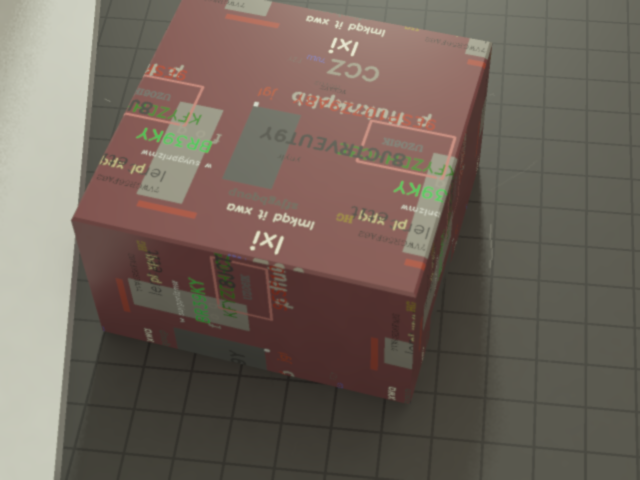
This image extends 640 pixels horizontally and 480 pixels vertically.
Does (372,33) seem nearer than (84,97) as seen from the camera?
Yes

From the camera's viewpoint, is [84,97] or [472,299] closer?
[472,299]

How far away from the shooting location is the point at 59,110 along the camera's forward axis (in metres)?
0.446

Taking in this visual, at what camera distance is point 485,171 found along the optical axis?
43.5cm

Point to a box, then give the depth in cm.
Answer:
(288, 192), 36.0 cm

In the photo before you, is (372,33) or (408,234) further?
(372,33)

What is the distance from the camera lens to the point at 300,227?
1.159ft

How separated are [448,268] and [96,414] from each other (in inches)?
4.51

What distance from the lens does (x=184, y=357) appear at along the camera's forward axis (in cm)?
39.6

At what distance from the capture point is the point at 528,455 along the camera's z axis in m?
0.374

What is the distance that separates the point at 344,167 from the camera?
1.198 feet

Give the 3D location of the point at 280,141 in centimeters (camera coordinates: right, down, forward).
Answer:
(-1.1, -2.7, 37.1)

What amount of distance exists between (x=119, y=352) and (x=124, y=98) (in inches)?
4.05

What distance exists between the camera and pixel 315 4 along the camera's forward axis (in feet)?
1.589

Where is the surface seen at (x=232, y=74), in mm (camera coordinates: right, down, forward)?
(-25, -48, 387)

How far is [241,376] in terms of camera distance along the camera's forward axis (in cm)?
39.2

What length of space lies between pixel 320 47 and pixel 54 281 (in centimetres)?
10.7

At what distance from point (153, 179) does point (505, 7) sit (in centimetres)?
17.5
